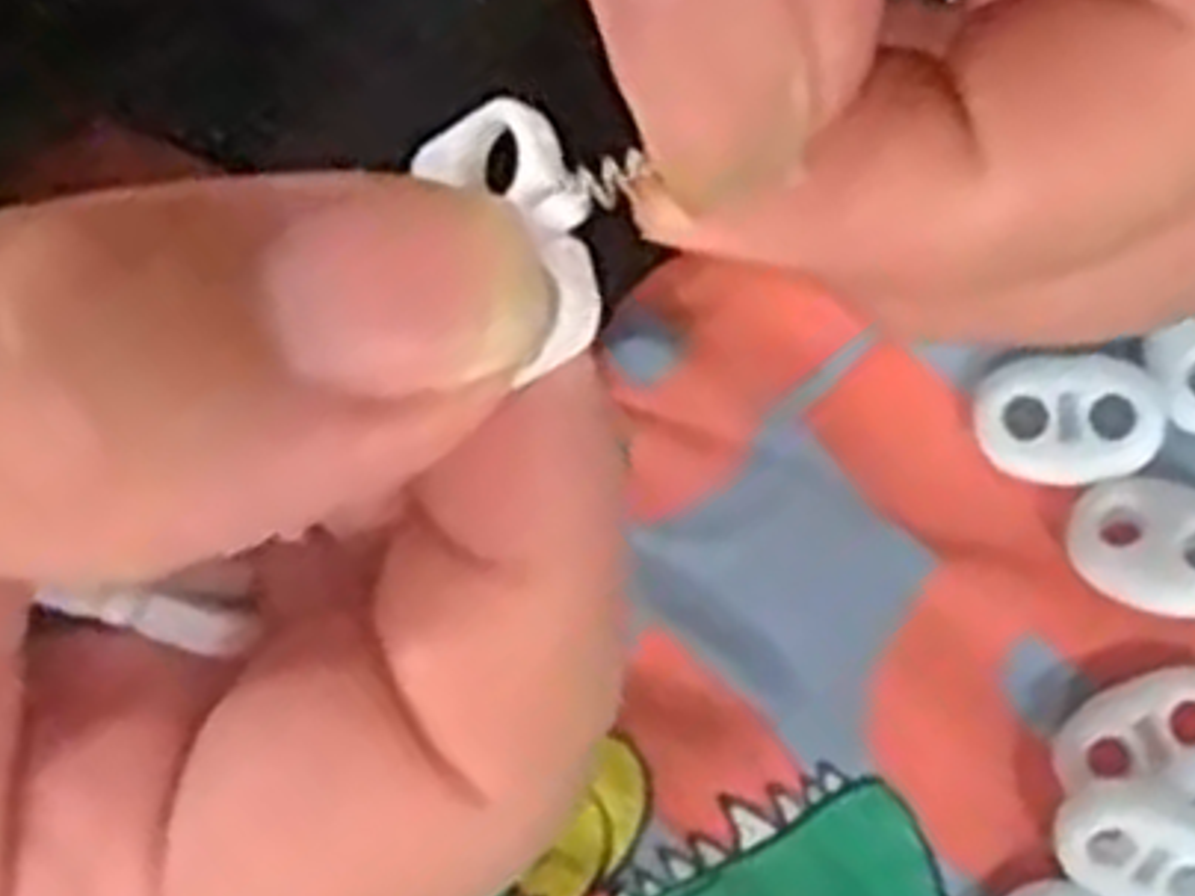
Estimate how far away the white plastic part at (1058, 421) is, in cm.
23.4
